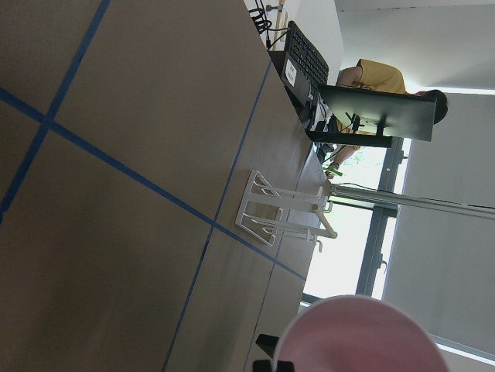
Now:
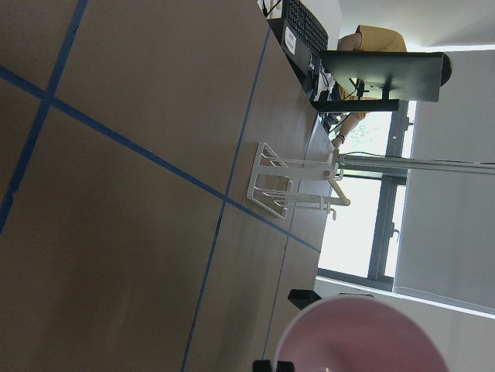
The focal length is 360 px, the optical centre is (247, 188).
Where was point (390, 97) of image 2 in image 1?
[384, 133]
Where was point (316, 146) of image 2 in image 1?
[309, 176]
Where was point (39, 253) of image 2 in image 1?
[22, 272]
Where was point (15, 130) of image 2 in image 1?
[11, 151]
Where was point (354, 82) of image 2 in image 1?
[350, 116]
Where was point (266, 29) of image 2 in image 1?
[267, 62]
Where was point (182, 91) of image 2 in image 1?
[179, 118]
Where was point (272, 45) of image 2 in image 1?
[272, 76]
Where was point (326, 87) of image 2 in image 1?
[324, 117]
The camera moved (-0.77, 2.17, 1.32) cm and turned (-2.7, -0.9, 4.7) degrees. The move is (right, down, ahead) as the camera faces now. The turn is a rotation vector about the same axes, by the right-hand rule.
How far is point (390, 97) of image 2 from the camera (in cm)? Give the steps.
In image 1: (384, 133)
Lens distortion: small
Corrected for the turn = (384, 133) rotated by (2.7, 0.9, -4.7) degrees = (386, 104)
Shift in y = 104 − 97 = 7 px, too small to triangulate
Depth by eye ≈ 128.8 cm
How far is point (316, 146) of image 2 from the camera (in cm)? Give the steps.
In image 1: (309, 176)
Lens distortion: small
Corrected for the turn = (309, 176) rotated by (2.7, 0.9, -4.7) degrees = (313, 154)
Shift in y = 154 − 146 = 8 px, too small to triangulate
Depth by eye ≈ 120.9 cm
